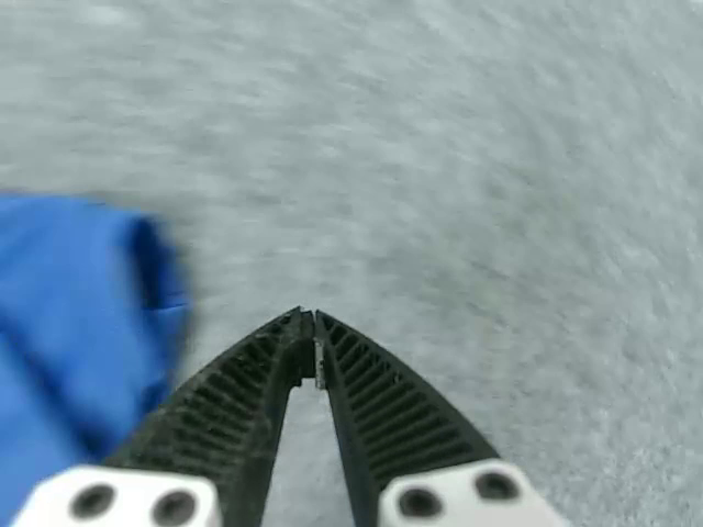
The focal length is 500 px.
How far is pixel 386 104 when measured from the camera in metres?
0.220

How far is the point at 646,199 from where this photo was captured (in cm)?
25.8

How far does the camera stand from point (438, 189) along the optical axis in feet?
0.743

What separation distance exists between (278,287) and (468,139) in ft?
0.363

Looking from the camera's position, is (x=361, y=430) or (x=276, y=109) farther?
(x=276, y=109)

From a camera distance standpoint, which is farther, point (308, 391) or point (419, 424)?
point (308, 391)

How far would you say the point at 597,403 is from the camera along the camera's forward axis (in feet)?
0.804

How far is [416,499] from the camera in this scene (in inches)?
2.99

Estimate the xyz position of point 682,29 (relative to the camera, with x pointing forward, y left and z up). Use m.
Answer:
(0.268, -0.182, 0.123)

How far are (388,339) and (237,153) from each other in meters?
0.101

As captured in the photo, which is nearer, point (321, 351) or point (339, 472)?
point (321, 351)

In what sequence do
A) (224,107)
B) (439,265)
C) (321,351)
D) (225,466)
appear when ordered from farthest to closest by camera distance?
1. (439,265)
2. (224,107)
3. (321,351)
4. (225,466)

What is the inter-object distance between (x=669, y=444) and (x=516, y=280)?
12.2 centimetres

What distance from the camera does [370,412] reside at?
0.096m

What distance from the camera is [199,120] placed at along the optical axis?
198mm

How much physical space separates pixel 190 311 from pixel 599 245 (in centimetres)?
19.6

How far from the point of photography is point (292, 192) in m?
0.208

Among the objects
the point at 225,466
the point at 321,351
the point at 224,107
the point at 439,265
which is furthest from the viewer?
the point at 439,265

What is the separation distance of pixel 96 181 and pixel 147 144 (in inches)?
0.93

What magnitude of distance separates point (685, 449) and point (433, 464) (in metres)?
0.249

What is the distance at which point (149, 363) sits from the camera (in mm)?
180

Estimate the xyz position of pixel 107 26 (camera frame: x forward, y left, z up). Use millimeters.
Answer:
(190, 91, 87)

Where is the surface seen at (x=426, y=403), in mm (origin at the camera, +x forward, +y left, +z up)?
(96, -15, -28)
